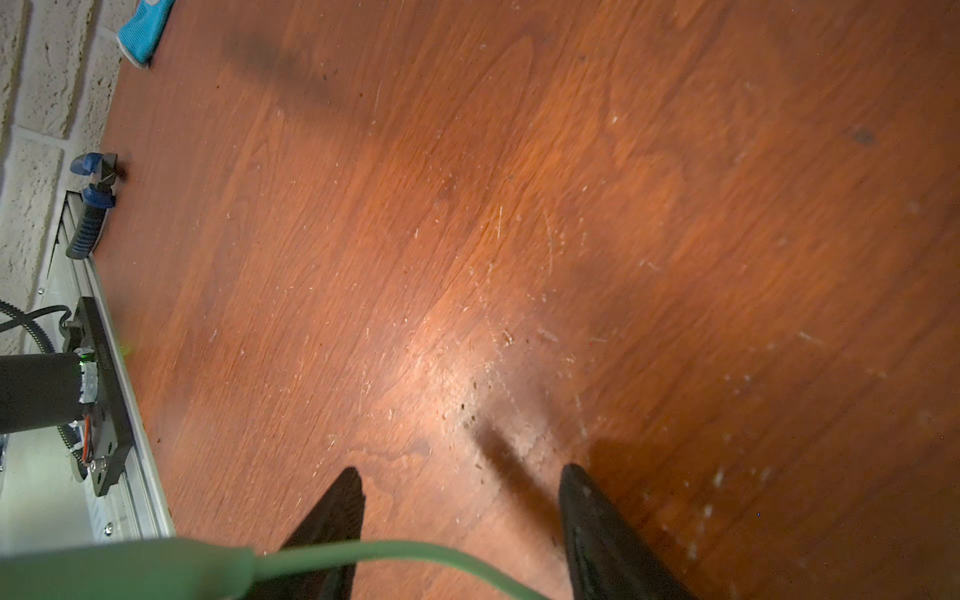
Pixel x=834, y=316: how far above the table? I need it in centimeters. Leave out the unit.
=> 0
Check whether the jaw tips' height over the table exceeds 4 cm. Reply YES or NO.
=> NO
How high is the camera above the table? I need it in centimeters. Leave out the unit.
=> 11
